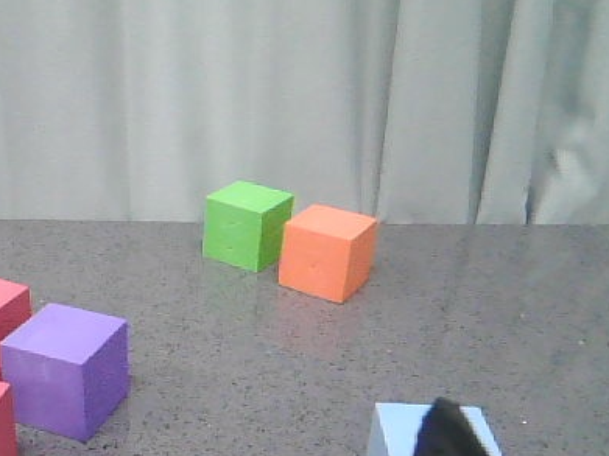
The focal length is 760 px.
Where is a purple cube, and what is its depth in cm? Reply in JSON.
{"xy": [64, 361], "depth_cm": 45.8}
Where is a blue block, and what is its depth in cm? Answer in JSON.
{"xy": [397, 422], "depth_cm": 41.7}
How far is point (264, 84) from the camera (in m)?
0.732
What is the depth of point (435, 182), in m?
0.786
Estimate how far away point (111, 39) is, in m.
0.709
